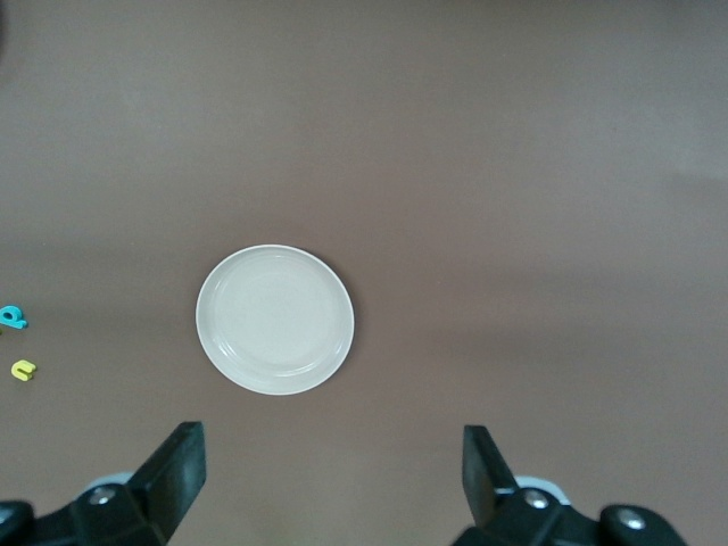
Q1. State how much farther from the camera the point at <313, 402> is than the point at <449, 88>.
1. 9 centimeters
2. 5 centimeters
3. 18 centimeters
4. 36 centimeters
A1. 1

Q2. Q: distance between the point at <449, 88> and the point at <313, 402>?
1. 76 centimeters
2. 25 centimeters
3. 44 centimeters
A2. 3

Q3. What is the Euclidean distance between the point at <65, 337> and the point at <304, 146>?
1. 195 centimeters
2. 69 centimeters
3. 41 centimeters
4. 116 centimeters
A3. 3

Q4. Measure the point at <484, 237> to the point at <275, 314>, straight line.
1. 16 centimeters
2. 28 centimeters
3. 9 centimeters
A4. 2

